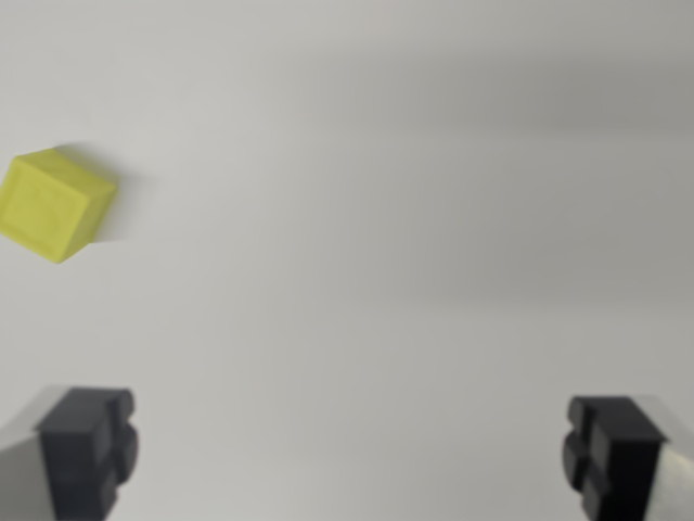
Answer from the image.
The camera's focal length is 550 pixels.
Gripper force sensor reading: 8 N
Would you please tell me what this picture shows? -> A yellow block sits on a plain pale grey surface towards the left, with two dark gripper fingertips visible in the lower corners.
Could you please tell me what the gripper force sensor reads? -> The gripper force sensor reads 8 N.
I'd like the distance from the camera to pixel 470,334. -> It's roughly 46.3 cm from the lens.
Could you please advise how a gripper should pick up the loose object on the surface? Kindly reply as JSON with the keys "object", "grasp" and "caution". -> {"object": "yellow block", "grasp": "turn the gripper to line up with two opposite faces, then close gently", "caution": "move over to the block before closing, as it is off to the left"}
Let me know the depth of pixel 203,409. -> Looks like 47.3 cm.
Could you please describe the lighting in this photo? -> Soft and diffuse, with faint shadows
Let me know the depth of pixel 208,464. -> 48.7 cm.
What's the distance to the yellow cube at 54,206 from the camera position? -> I'd say 37.0 cm.
